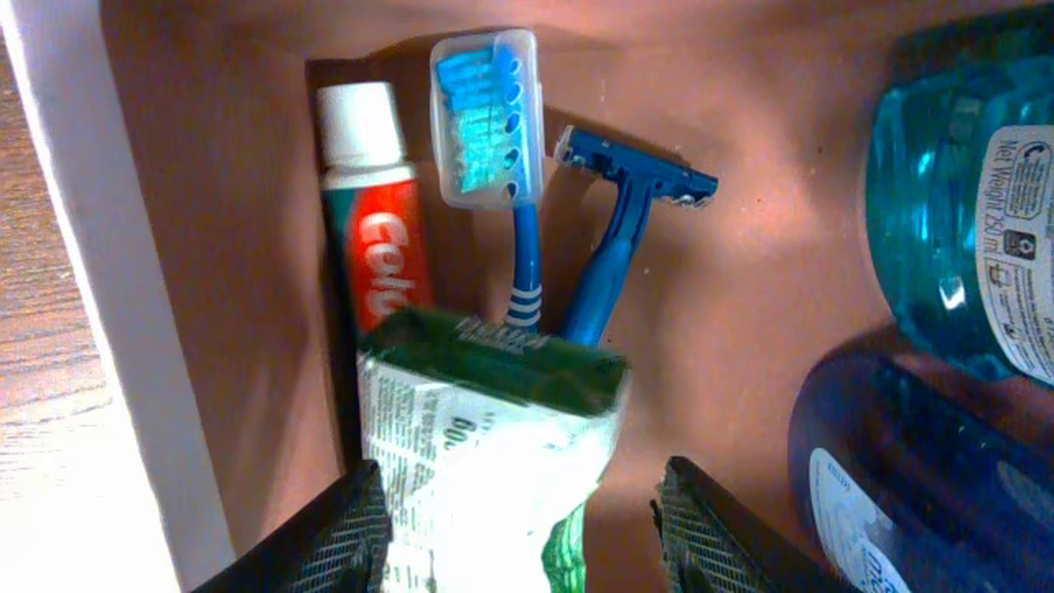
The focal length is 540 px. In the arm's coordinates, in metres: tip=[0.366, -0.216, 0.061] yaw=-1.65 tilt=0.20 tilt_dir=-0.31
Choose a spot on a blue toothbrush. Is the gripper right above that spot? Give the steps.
Blue toothbrush: pixel (491, 114)
Going straight down, the gripper lands at: (521, 465)
Offset right in the picture ≈ -0.007 m
Offset up in the picture ≈ 0.066 m
Picture right, in the arm's axes = (cos(yaw), sin(yaw)) = (cos(-1.65), sin(-1.65)) = (-0.079, -0.997)
Picture up, in the arm's axes = (-sin(yaw), cos(yaw)) = (0.997, -0.079)
Move = offset right × picture right + offset up × picture up = -0.007 × (-0.079, -0.997) + 0.066 × (0.997, -0.079) = (0.066, 0.002) m
New position = tip + move = (0.366, -0.216) + (0.066, 0.002) = (0.432, -0.214) m
Distance to move = √(0.066² + 0.002²) = 0.066 m
Lined up (within 0.02 m)? 0.066 ≥ 0.02, so no
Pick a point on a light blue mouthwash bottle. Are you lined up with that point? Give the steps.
Light blue mouthwash bottle: pixel (974, 214)
Going straight down, the gripper lands at: (521, 465)
Offset right in the picture ≈ 0.098 m
Offset up in the picture ≈ 0.046 m
Picture right, in the arm's axes = (cos(yaw), sin(yaw)) = (cos(-1.65), sin(-1.65)) = (-0.079, -0.997)
Picture up, in the arm's axes = (-sin(yaw), cos(yaw)) = (0.997, -0.079)
Move = offset right × picture right + offset up × picture up = 0.098 × (-0.079, -0.997) + 0.046 × (0.997, -0.079) = (0.038, -0.101) m
New position = tip + move = (0.366, -0.216) + (0.038, -0.101) = (0.404, -0.317) m
Distance to move = √(0.038² + (-0.101)²) = 0.108 m
Lined up (within 0.02 m)? 0.108 ≥ 0.02, so no
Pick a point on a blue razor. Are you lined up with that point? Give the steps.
Blue razor: pixel (618, 214)
Going straight down, the gripper lands at: (521, 465)
Offset right in the picture ≈ 0.028 m
Offset up in the picture ≈ 0.041 m
Picture right, in the arm's axes = (cos(yaw), sin(yaw)) = (cos(-1.65), sin(-1.65)) = (-0.079, -0.997)
Picture up, in the arm's axes = (-sin(yaw), cos(yaw)) = (0.997, -0.079)
Move = offset right × picture right + offset up × picture up = 0.028 × (-0.079, -0.997) + 0.041 × (0.997, -0.079) = (0.039, -0.031) m
New position = tip + move = (0.366, -0.216) + (0.039, -0.031) = (0.405, -0.247) m
Distance to move = √(0.039² + (-0.031)²) = 0.050 m
Lined up (within 0.02 m)? 0.050 ≥ 0.02, so no
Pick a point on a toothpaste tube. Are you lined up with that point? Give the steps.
Toothpaste tube: pixel (377, 231)
Going straight down, the gripper lands at: (521, 465)
Offset right in the picture ≈ -0.036 m
Offset up in the picture ≈ 0.037 m
Picture right, in the arm's axes = (cos(yaw), sin(yaw)) = (cos(-1.65), sin(-1.65)) = (-0.079, -0.997)
Picture up, in the arm's axes = (-sin(yaw), cos(yaw)) = (0.997, -0.079)
Move = offset right × picture right + offset up × picture up = -0.036 × (-0.079, -0.997) + 0.037 × (0.997, -0.079) = (0.040, 0.033) m
New position = tip + move = (0.366, -0.216) + (0.040, 0.033) = (0.406, -0.183) m
Distance to move = √(0.040² + 0.033²) = 0.052 m
Lined up (within 0.02 m)? 0.052 ≥ 0.02, so no
